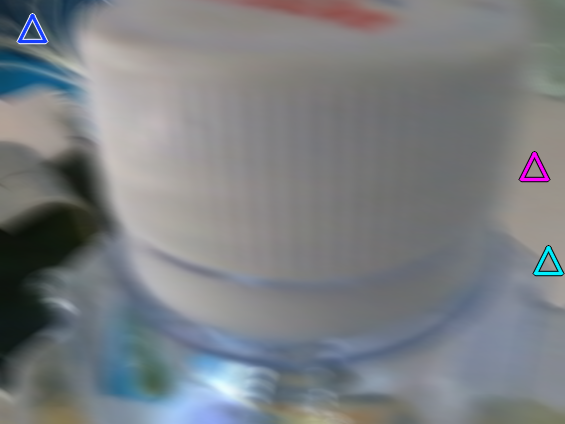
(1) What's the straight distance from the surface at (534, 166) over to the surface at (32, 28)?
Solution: ~0.610 m
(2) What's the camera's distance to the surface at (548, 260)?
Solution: ~0.432 m
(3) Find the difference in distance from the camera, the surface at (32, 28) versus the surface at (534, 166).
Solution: ~0.193 m
